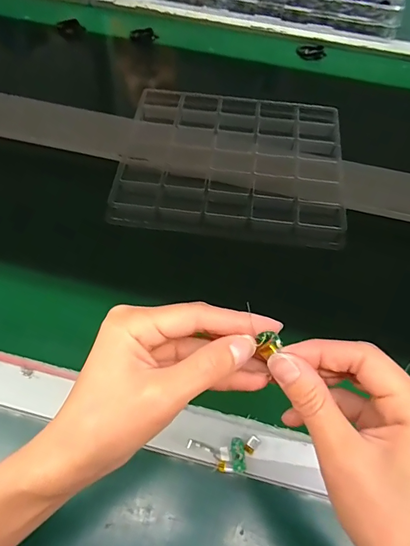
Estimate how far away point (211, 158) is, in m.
0.527
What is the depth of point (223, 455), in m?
0.350
